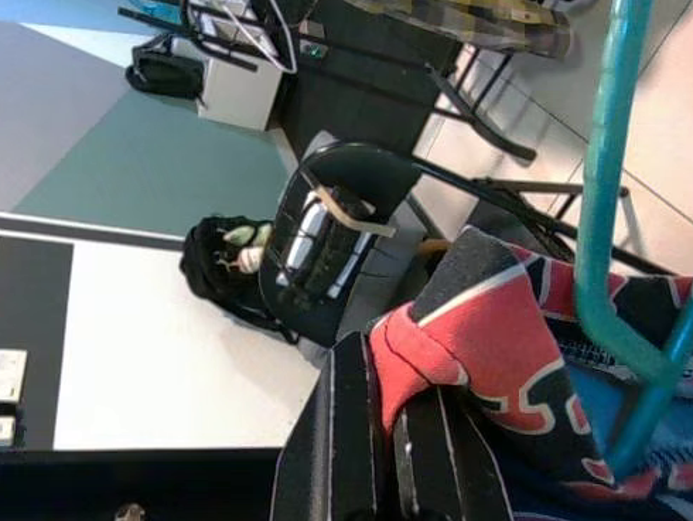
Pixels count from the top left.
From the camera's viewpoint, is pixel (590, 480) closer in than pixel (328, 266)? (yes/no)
yes
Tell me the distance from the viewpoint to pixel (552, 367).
7.6 cm
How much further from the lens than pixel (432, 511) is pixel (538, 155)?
118.0 cm
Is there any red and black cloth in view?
Yes, there is a red and black cloth near your gripper.
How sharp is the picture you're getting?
Somewhat soft and grainy.
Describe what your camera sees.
A red and black patterned cloth is at the black gripper beside a teal metal bar, with a dark folding chair holding some items, black bags and a tiled floor beyond.
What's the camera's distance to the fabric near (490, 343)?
7.4 cm
